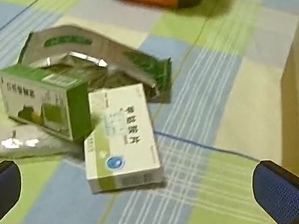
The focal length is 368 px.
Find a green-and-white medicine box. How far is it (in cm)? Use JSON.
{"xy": [45, 106], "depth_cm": 35.6}
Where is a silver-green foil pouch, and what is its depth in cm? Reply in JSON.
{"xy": [85, 55], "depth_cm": 41.4}
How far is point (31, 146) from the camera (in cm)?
36.4
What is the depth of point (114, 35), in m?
0.536
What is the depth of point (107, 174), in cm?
32.6
